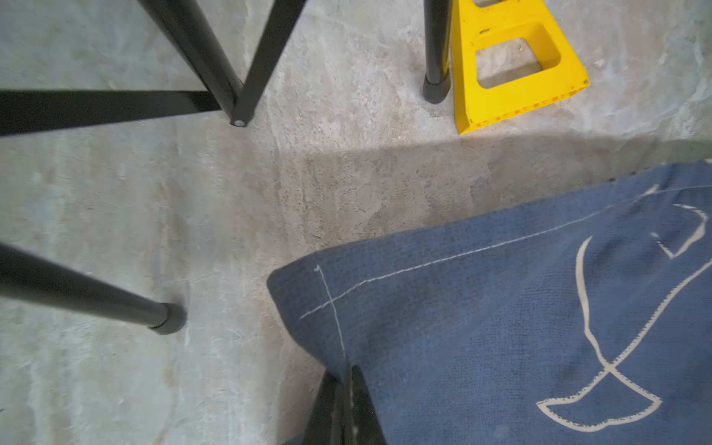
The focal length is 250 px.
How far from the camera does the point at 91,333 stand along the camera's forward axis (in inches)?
6.52

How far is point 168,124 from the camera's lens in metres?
0.174

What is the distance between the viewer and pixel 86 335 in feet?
0.542

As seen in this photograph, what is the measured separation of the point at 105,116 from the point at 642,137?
340mm

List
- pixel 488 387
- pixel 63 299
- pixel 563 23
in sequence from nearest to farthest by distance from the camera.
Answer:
1. pixel 63 299
2. pixel 488 387
3. pixel 563 23

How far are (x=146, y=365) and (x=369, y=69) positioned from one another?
249 mm

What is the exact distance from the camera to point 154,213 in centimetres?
17.1

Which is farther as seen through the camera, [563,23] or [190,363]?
[563,23]

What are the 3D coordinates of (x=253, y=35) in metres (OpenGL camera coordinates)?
(-0.069, 0.131, -0.181)

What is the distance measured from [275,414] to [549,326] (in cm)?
19.1

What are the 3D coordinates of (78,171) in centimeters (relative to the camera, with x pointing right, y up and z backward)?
(-18.4, 3.7, -16.9)

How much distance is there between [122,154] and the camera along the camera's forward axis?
6.74 inches

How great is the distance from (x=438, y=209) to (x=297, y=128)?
0.118 meters

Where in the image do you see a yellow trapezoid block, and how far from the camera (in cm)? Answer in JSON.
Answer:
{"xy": [512, 73], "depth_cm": 19.3}

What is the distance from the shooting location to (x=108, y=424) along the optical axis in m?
0.164

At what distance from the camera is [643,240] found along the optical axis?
17.3cm

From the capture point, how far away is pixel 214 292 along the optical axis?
0.564 feet

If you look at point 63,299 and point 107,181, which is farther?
point 107,181
